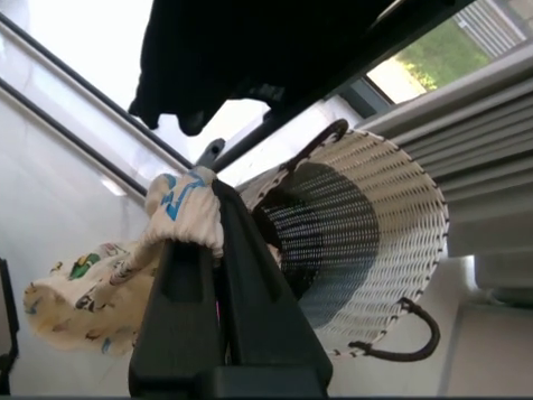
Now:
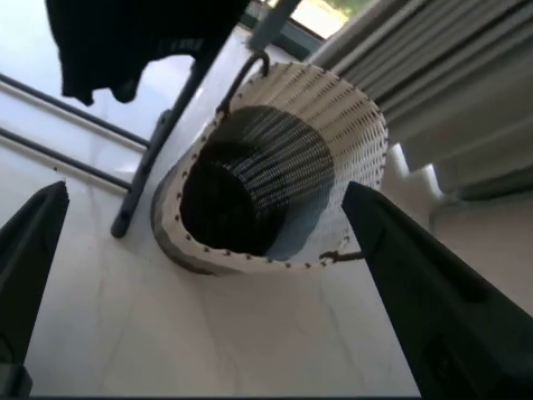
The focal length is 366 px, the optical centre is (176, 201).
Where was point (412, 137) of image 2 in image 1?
[461, 224]
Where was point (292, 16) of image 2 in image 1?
[368, 74]
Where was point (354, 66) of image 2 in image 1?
[418, 141]
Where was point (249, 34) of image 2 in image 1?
hidden
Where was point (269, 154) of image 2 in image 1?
[312, 209]
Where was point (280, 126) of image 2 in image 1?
[333, 186]
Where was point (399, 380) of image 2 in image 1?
out of view
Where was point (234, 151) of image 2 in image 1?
[278, 198]
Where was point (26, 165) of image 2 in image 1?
[69, 161]
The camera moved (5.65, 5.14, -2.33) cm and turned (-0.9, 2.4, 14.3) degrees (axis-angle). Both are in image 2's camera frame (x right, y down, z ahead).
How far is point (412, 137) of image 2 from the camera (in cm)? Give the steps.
In image 1: (461, 224)
Lens distortion: small
Corrected for the turn = (461, 224) rotated by (0.9, -2.4, -14.3) degrees = (434, 151)
Disparity in x = 434 − 412 = 22 px
Pixels from centre = 434 − 176 = 258 px
Depth = (focal length × move right − pixels from centre × move ahead) ÷ disparity = (366 × 5.65 − 258 × (-2.33)) ÷ 22 = (2067.9 − (-601.14)) ÷ 22 = 2669.04 ÷ 22 = 121.3 cm
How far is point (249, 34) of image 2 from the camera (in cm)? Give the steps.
In image 1: hidden, so can't triangulate
Estimated depth ≈ 127.7 cm
